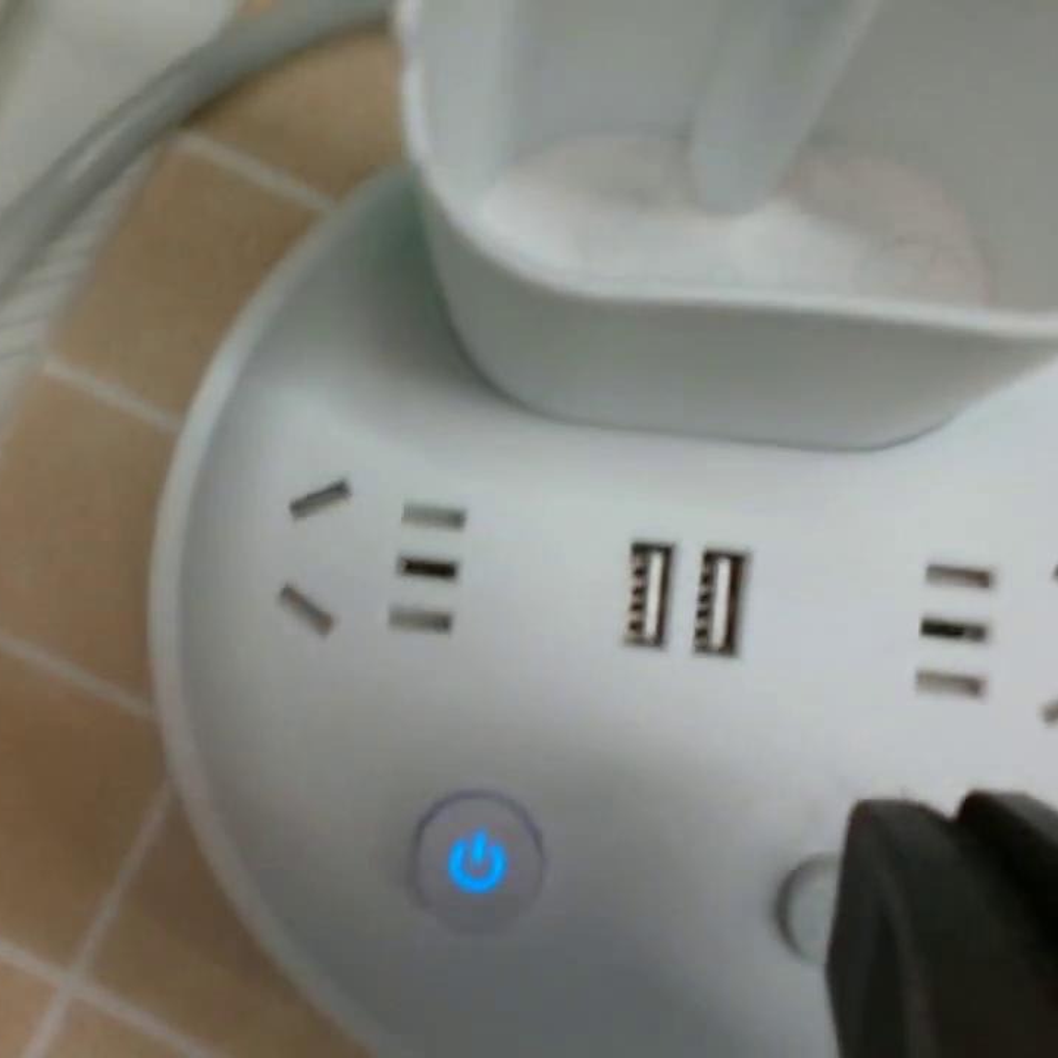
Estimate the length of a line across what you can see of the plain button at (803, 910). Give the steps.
Real span ~ 1.1 cm
Edges: (798, 955), (810, 855)
Span in pixels = sqrt((810 - 798)**2 + (955 - 855)**2) = 101 px
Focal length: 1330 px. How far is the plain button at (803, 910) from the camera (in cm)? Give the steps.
Depth = focal length * real span / span in pixels = 1330 * 1.1 / 101 = 14.5 cm
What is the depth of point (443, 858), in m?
0.154
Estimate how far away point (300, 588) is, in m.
0.157
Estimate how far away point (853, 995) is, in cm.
9.8
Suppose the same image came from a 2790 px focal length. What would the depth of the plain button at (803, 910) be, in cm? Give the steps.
Depth = focal length * real span / span in pixels = 2790 * 1.1 / 101 = 30.4 cm
